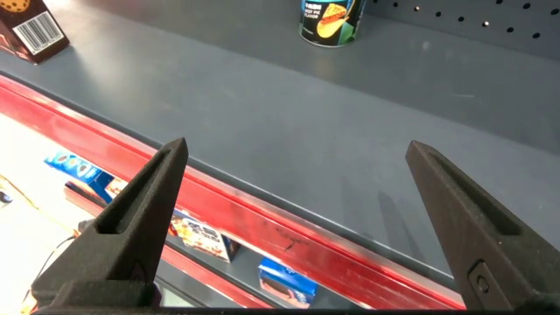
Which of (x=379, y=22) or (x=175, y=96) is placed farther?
(x=379, y=22)

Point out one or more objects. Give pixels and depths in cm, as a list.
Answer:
- can [331,20]: 28.8 cm

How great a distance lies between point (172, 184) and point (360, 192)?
5.03 inches

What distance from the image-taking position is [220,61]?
0.281 metres

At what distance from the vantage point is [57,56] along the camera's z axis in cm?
28.5

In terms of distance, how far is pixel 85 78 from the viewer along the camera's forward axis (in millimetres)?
265

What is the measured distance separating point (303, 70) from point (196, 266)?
0.410m

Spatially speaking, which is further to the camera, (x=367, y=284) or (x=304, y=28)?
(x=304, y=28)

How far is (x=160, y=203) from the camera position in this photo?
0.303 feet

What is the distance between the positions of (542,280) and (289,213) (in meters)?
0.130

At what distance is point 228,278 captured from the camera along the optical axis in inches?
19.54

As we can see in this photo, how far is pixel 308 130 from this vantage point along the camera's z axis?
225 mm

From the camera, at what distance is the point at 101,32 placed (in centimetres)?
31.4

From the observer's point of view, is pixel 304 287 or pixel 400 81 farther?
pixel 304 287

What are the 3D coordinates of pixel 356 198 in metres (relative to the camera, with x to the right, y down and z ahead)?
(0.051, 0.027, 0.188)

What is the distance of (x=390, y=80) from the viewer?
0.265 m

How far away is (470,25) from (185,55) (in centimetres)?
31.4

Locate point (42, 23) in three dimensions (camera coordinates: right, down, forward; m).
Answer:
(-0.222, -0.126, 0.267)
